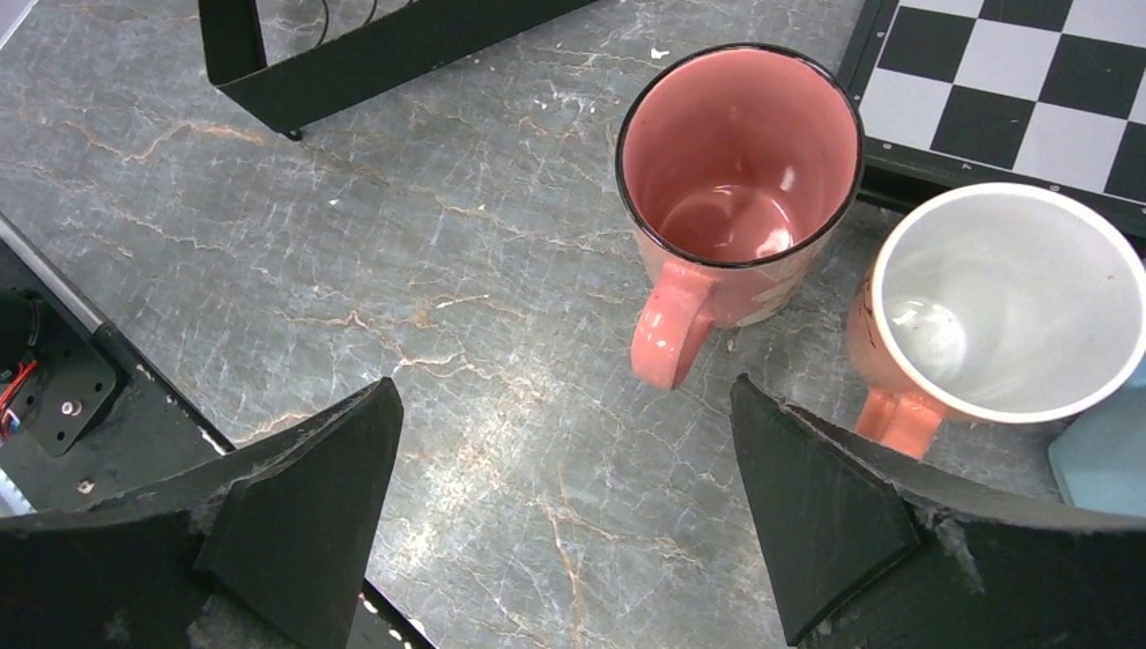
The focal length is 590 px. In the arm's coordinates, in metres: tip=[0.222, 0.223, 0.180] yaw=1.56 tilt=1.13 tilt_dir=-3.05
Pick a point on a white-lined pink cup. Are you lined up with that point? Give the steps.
White-lined pink cup: pixel (1002, 299)
Spot straight below the gripper: (638, 430)
Offset right in the image ~ 0.161 m
Offset up in the image ~ 0.051 m
Image right, in the arm's axes = (cos(yaw), sin(yaw)) = (cos(1.56), sin(1.56)) = (0.011, 1.000)
Image up, in the arm's axes = (-sin(yaw), cos(yaw)) = (-1.000, 0.011)
Move = offset right * image right + offset up * image up = 0.161 * (0.011, 1.000) + 0.051 * (-1.000, 0.011) = (-0.049, 0.162) m
New position = tip + move = (0.222, 0.223) + (-0.049, 0.162) = (0.173, 0.385) m
Length of the move = sqrt((-0.049)**2 + 0.162**2) = 0.169 m
Lined up (within 0.02 m)? 0.169 >= 0.02, so no
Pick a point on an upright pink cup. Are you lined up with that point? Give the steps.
Upright pink cup: pixel (737, 150)
Spot straight below the gripper: (638, 430)
Offset right in the image ~ 0.057 m
Offset up in the image ~ 0.128 m
Image right, in the arm's axes = (cos(yaw), sin(yaw)) = (cos(1.56), sin(1.56)) = (0.011, 1.000)
Image up, in the arm's axes = (-sin(yaw), cos(yaw)) = (-1.000, 0.011)
Move = offset right * image right + offset up * image up = 0.057 * (0.011, 1.000) + 0.128 * (-1.000, 0.011) = (-0.127, 0.058) m
New position = tip + move = (0.222, 0.223) + (-0.127, 0.058) = (0.095, 0.281) m
Length of the move = sqrt((-0.127)**2 + 0.058**2) = 0.140 m
Lined up (within 0.02 m)? 0.140 >= 0.02, so no
